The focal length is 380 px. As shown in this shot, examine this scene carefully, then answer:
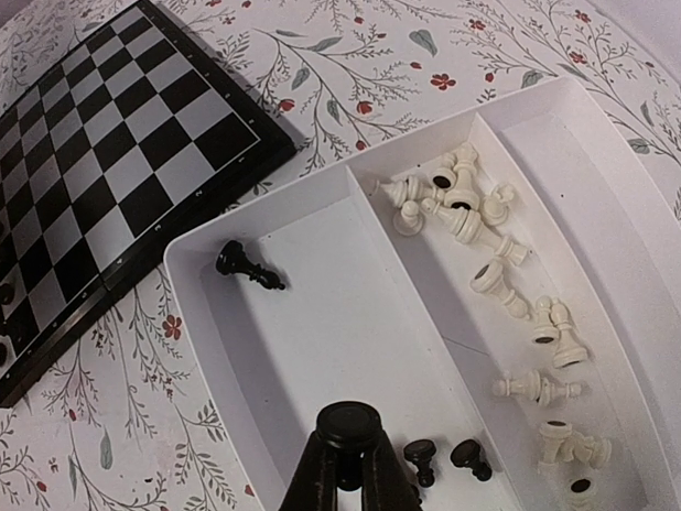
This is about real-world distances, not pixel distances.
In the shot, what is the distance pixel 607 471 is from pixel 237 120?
304 millimetres

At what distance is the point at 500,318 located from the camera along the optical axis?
0.599ft

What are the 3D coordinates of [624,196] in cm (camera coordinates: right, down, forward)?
(18.2, -3.7, 19.1)

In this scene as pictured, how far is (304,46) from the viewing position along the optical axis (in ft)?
0.84

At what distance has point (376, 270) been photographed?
19.8 cm

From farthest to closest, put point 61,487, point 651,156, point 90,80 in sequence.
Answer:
point 90,80 > point 651,156 > point 61,487

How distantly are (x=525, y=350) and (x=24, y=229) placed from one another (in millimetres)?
341

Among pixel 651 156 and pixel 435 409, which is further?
pixel 651 156

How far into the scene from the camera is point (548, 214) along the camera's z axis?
0.17 metres

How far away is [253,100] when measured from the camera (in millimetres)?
222

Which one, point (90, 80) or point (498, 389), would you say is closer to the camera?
point (498, 389)

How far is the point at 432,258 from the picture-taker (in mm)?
194

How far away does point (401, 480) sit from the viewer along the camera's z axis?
2.64 inches

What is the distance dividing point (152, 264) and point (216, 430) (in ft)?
0.34

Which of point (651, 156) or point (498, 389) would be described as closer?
point (498, 389)

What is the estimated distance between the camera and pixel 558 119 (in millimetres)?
217

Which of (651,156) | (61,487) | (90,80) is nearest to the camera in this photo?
(61,487)

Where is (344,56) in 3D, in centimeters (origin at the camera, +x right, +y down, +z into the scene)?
(0.3, -14.6, 25.0)

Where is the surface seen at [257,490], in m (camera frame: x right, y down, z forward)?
(-0.037, 0.104, 0.141)

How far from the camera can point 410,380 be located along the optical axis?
178 millimetres

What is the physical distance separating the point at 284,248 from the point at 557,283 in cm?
15.3

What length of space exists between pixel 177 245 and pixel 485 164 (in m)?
0.17

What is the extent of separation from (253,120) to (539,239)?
7.13 inches
